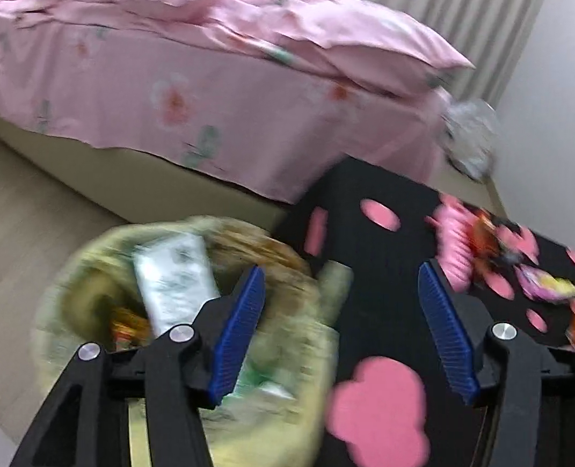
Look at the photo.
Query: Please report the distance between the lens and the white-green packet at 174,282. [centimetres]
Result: 24.1 centimetres
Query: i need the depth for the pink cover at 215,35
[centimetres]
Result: 48.2 centimetres
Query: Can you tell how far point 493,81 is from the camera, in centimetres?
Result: 176.7 centimetres
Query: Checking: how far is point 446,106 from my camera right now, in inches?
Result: 21.7 inches
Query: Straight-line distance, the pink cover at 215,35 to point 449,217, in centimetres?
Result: 47.0 centimetres
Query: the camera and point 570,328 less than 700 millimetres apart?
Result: Yes
